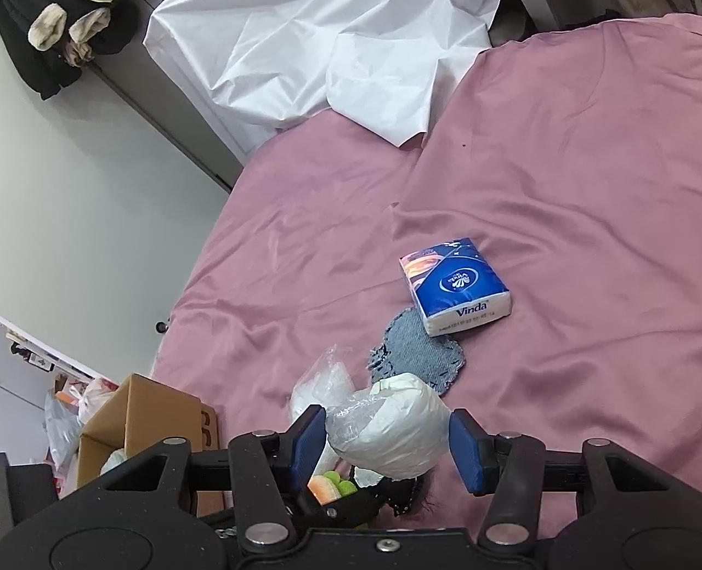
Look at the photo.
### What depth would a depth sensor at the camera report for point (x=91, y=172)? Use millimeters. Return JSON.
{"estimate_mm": 1231}

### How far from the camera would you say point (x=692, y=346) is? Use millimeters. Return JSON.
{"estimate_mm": 138}

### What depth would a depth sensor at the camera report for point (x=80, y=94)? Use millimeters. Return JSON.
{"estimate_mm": 1168}

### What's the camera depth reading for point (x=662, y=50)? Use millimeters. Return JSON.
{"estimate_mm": 258}

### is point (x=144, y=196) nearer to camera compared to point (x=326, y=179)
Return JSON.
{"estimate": false}

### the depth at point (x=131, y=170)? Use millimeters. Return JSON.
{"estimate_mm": 1360}

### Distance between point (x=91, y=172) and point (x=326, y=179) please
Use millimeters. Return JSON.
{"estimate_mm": 1227}

